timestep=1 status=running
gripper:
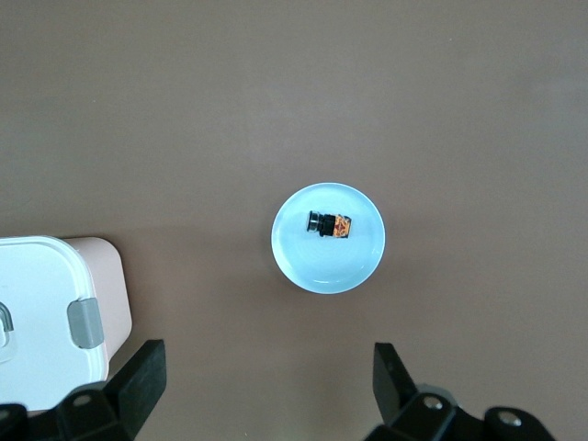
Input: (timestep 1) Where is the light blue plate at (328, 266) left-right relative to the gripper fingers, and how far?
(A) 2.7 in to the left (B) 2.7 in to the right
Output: B
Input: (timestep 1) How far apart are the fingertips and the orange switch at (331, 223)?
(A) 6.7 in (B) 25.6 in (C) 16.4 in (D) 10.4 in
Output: C
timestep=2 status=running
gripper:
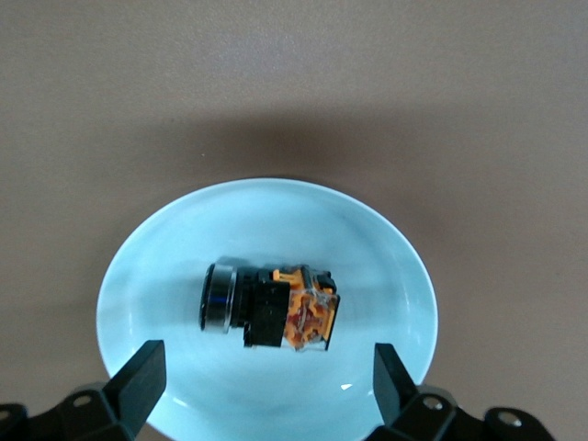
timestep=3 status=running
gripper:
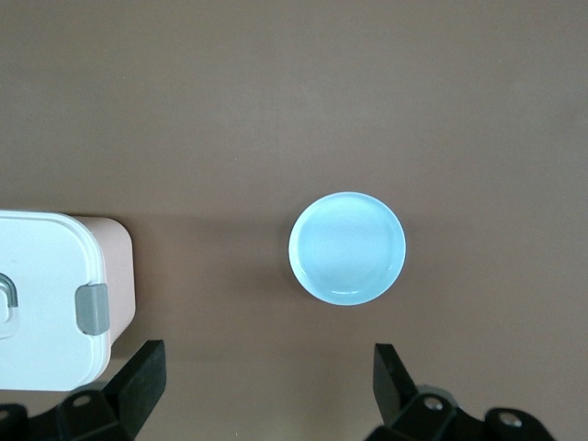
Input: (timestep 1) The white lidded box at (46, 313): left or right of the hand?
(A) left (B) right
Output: A
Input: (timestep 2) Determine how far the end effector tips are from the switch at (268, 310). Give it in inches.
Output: 0.8 in.
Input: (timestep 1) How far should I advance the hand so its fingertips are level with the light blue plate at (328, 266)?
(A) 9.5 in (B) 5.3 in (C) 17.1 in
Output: C
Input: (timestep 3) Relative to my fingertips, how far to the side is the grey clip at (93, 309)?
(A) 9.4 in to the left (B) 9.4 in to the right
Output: A
